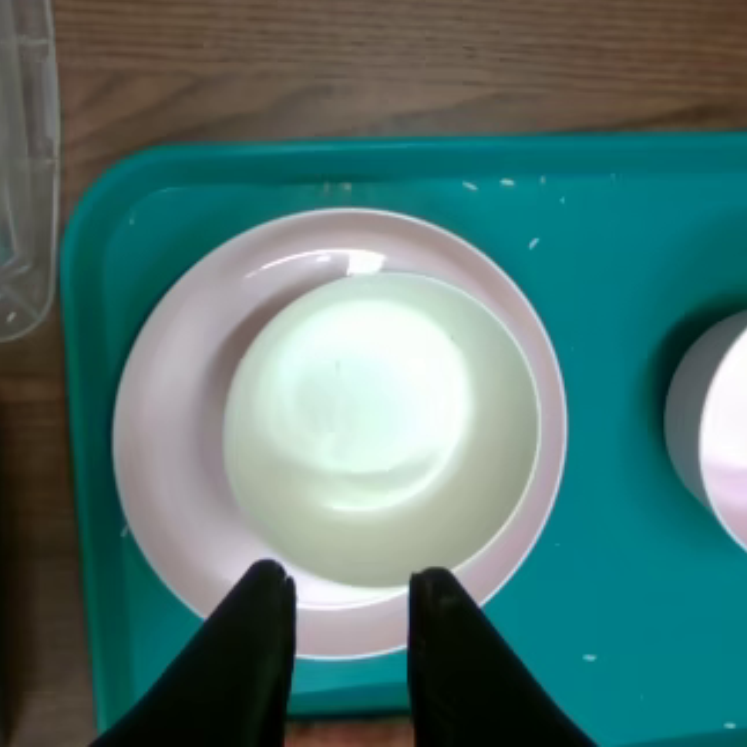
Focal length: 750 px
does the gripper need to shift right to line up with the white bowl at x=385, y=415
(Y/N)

Y

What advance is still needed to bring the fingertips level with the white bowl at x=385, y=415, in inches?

8.0

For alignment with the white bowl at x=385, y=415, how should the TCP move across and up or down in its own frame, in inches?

0.5 to the right and 4.0 down

